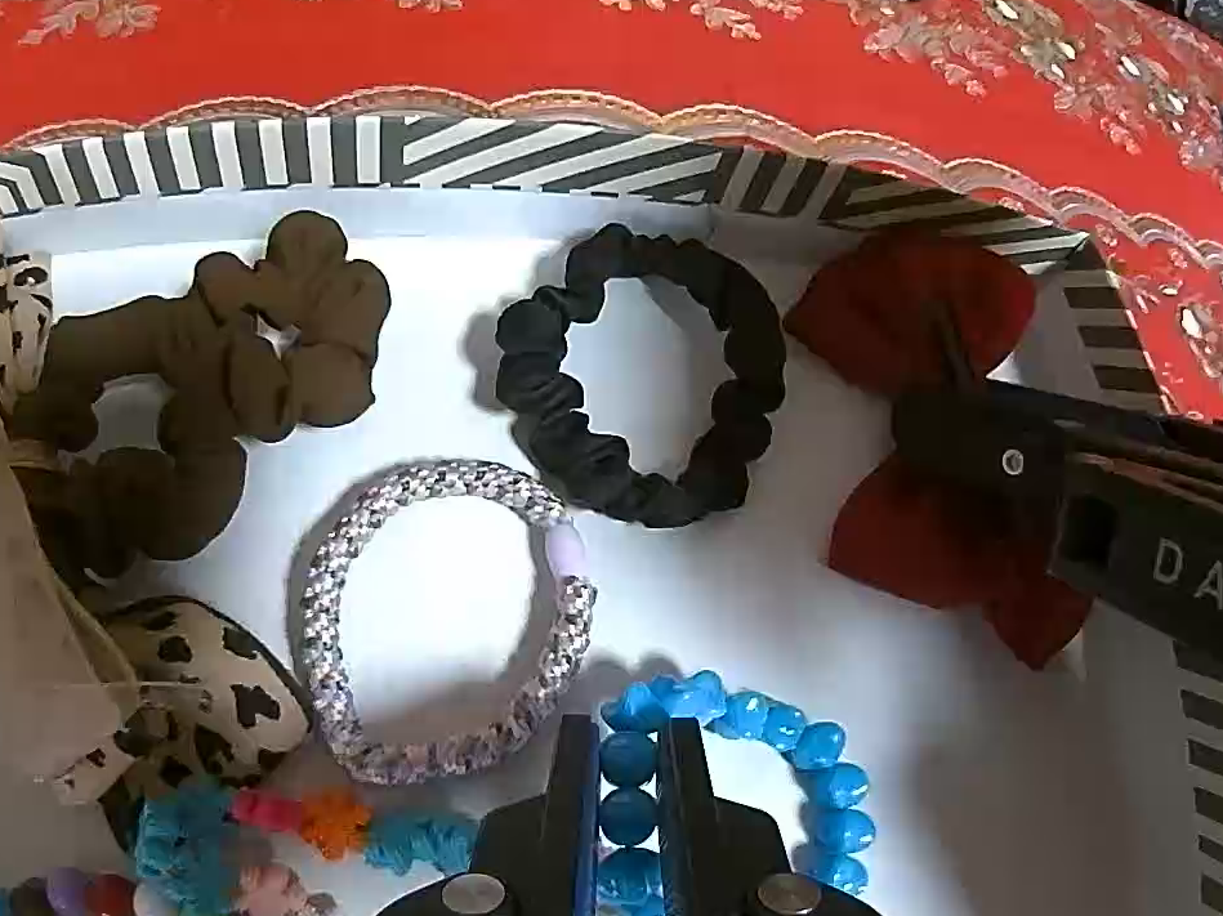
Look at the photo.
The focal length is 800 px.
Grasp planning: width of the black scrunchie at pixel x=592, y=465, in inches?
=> Looks like 2.3 inches.
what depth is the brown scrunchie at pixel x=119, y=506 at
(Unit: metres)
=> 0.120 metres from the camera.
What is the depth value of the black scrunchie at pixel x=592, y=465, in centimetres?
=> Around 15.4 centimetres.
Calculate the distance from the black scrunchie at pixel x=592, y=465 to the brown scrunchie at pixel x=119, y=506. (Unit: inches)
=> That's roughly 3.5 inches.
